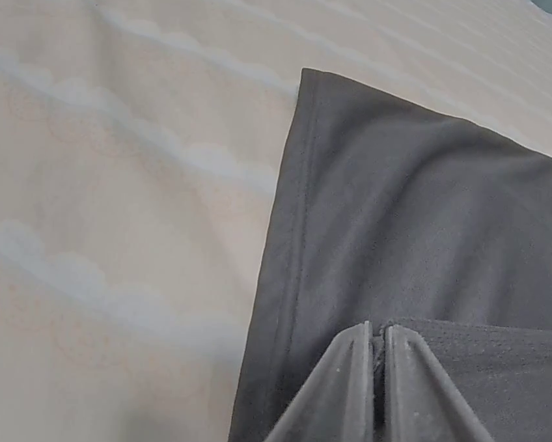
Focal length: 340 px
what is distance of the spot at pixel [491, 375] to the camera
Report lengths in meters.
0.126 meters or so.

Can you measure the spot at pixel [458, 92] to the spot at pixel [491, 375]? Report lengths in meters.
Roughly 0.249 meters.

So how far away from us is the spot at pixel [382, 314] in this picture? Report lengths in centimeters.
The spot at pixel [382, 314] sits about 13.9 centimeters away.

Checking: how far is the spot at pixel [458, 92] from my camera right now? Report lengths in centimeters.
Depth: 26.6 centimeters.

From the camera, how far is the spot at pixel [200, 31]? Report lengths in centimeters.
Its depth is about 21.7 centimeters.

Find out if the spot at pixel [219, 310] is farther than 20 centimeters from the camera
no

